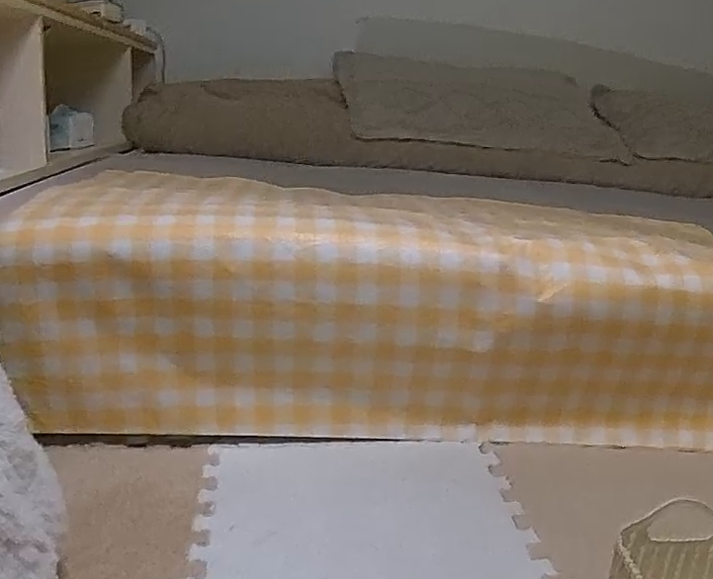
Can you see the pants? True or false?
False.
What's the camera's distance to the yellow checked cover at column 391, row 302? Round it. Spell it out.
Seventy-one centimetres.
